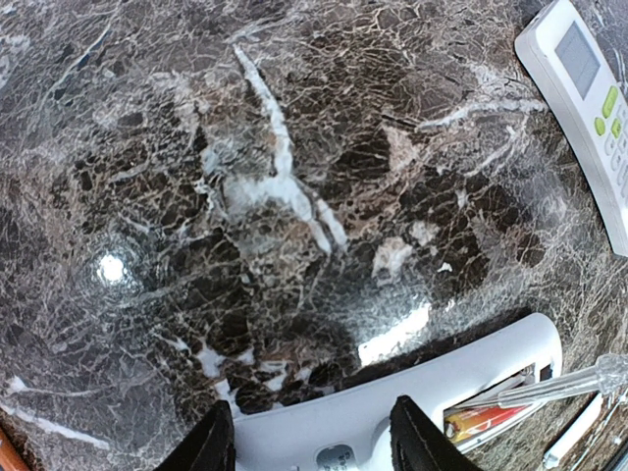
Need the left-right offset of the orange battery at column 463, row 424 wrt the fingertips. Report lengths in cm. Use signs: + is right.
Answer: 5.2
